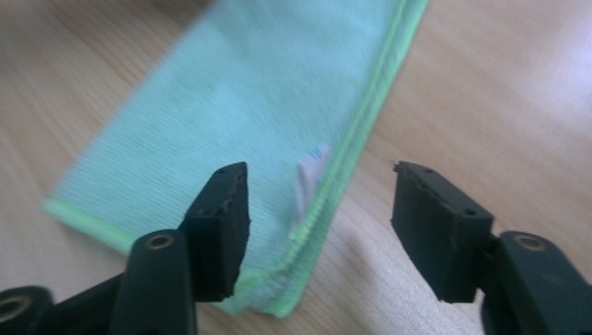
[request] Of the two, the spot at column 185, row 50 and the small white label at column 307, row 183, which is closest to the camera?
[reply] small white label at column 307, row 183
[request] How far would I have to move to get from the spot at column 535, row 151 to the small white label at column 307, row 183 in a straight line (m)?
[reply] 0.124
[request] Give an estimate of the distance between the spot at column 88, row 23 and the spot at column 468, row 67. Answer in m.
[reply] 0.254
[request] How do the spot at column 88, row 23 and the spot at column 90, row 285 compare, which is closer to the camera?
[reply] spot at column 90, row 285
[request] camera to the spot at column 535, row 151 distance pls
Answer in m.
[reply] 0.161
[request] Report the depth value at the spot at column 447, row 150. Answer in m.
[reply] 0.162
[request] The spot at column 468, row 67 and the spot at column 260, row 172: which of them is farther from the lens?
[reply] spot at column 468, row 67
